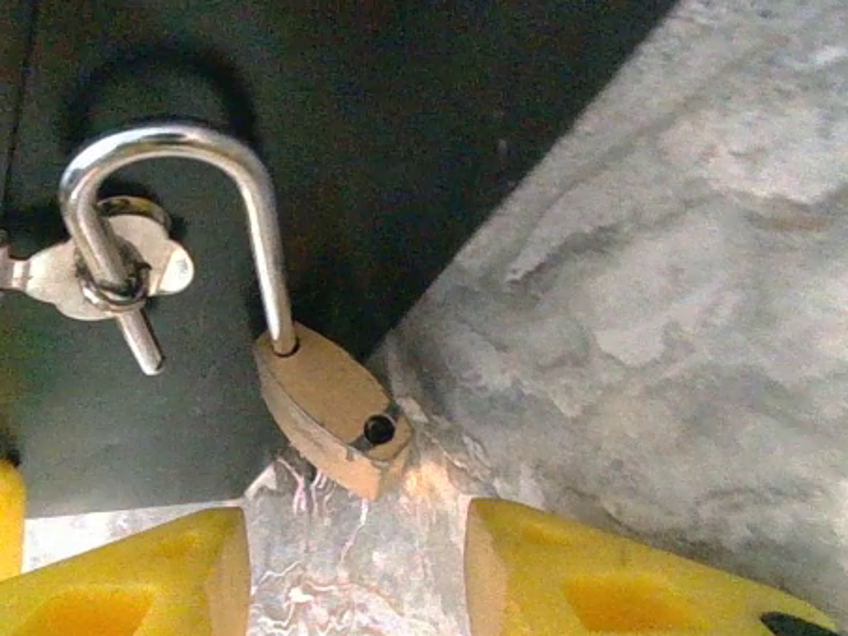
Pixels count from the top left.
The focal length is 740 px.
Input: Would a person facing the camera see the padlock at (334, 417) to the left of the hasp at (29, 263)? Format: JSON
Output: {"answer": "yes"}
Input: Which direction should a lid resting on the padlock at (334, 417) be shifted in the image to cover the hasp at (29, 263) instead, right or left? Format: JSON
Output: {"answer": "left"}
